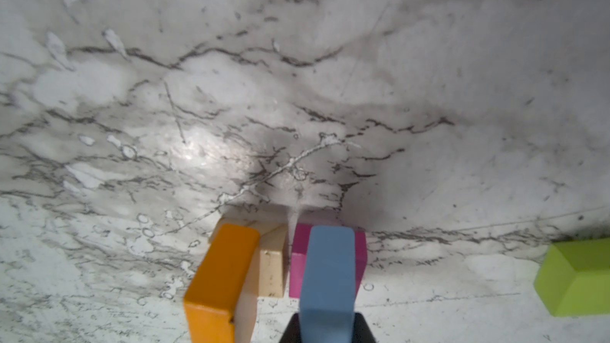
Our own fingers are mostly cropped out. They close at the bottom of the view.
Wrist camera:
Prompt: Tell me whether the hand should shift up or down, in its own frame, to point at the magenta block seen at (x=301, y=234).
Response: Up

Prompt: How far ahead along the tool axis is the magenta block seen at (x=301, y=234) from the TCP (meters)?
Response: 0.023 meters

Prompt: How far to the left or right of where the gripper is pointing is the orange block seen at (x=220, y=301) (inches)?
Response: Left: 1.1 inches

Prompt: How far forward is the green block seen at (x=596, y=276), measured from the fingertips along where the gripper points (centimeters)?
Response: 0.9 centimeters

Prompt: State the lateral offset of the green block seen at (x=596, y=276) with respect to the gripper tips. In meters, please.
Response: Right: 0.102 meters

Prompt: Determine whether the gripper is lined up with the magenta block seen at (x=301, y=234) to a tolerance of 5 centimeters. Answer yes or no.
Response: Yes

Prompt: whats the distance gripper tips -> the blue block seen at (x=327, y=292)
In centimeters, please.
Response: 3.4 centimeters

